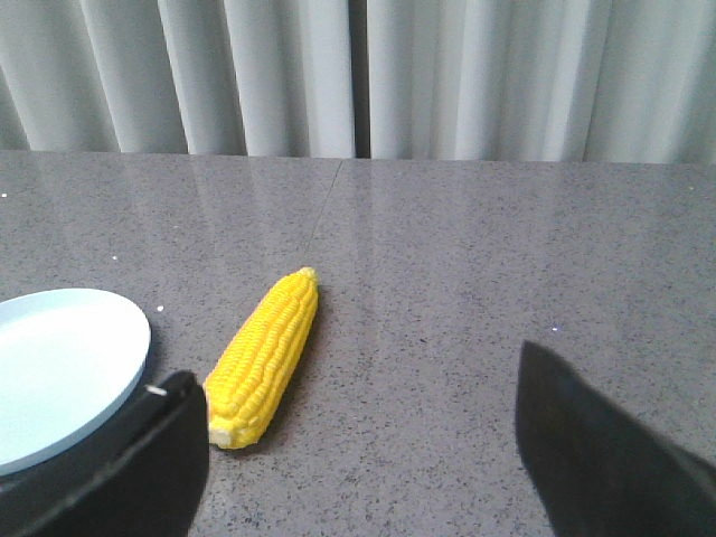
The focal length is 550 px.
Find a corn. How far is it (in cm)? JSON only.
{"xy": [244, 386], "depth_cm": 34.5}
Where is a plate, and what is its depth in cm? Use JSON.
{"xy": [73, 344], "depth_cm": 44.8}
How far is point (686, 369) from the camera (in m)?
0.406
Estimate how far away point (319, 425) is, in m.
0.375
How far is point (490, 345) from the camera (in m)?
0.436
